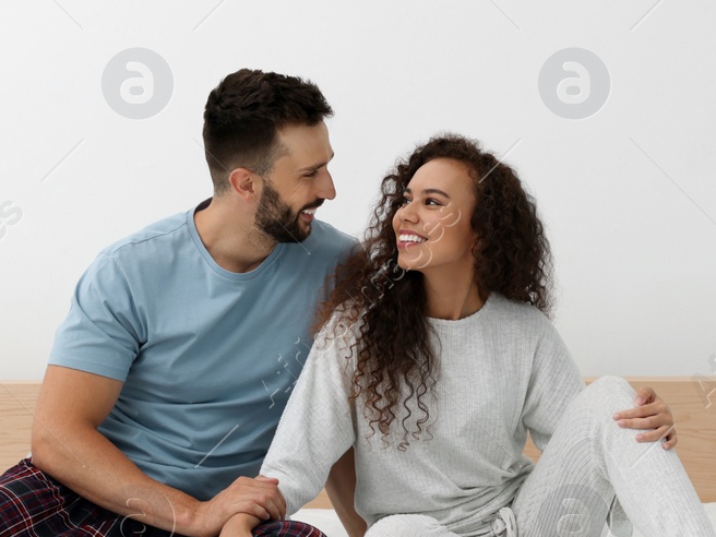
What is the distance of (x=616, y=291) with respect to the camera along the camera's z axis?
107 inches

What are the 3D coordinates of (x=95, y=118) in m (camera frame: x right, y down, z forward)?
(-0.53, -0.30, 2.68)

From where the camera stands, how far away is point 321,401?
1.85 m

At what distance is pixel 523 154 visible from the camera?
8.83 feet

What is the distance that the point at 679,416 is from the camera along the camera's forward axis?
2.58 m

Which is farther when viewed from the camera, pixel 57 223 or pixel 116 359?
pixel 57 223

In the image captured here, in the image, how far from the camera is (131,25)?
2681mm

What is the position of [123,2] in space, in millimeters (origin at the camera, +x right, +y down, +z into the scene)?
(-469, -532, 2682)

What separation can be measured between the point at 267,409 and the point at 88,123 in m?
0.94

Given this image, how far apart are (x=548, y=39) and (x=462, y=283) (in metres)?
0.91

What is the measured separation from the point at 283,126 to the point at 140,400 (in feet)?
1.53

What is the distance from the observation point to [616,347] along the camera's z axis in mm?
2720

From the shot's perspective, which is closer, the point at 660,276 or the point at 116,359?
the point at 116,359

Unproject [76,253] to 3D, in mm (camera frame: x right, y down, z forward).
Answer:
(-568, -29, 2693)

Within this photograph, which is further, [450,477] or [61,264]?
[61,264]

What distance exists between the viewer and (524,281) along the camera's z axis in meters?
1.94

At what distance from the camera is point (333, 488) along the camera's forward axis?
6.61 feet

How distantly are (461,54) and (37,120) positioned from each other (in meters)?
0.86

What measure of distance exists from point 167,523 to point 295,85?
66 centimetres

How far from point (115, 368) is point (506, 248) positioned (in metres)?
0.60

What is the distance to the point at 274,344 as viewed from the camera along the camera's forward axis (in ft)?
6.59
